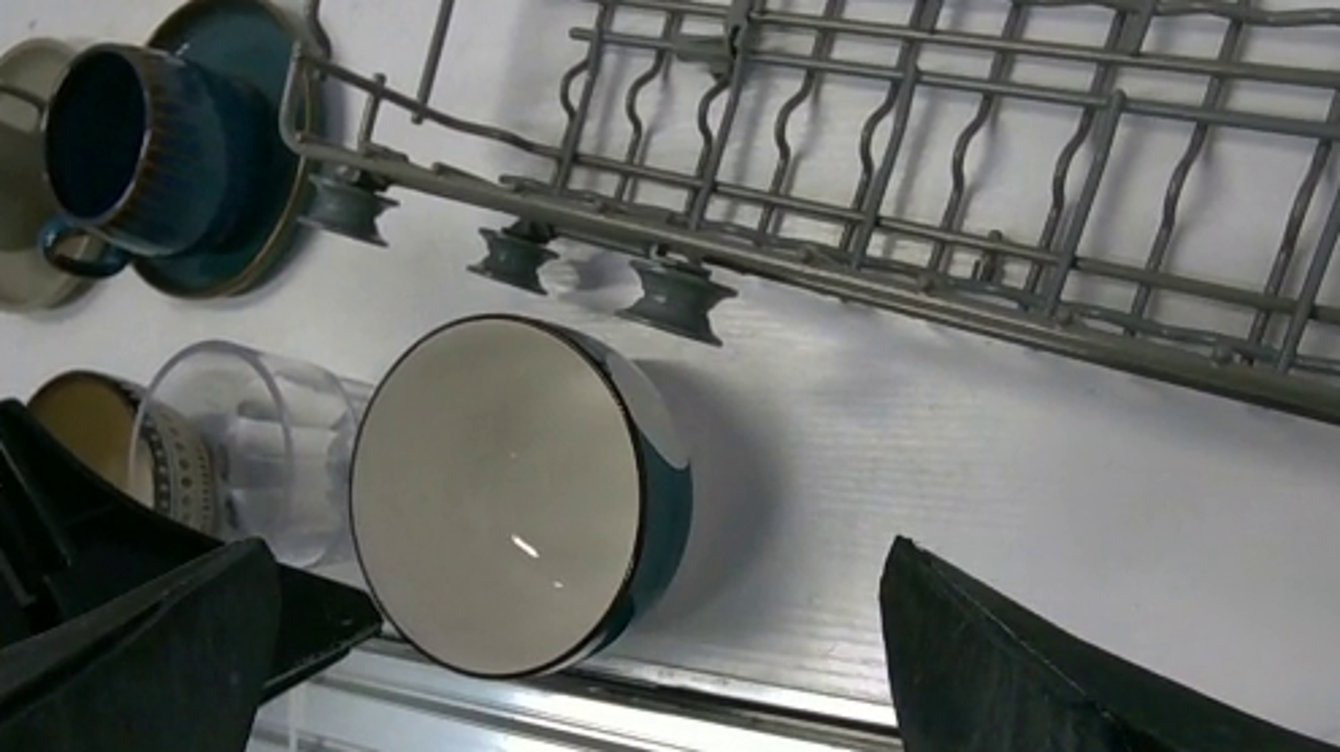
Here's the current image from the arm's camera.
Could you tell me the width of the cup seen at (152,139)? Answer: 9.4cm
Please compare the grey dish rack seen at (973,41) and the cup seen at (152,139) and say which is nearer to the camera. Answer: The grey dish rack
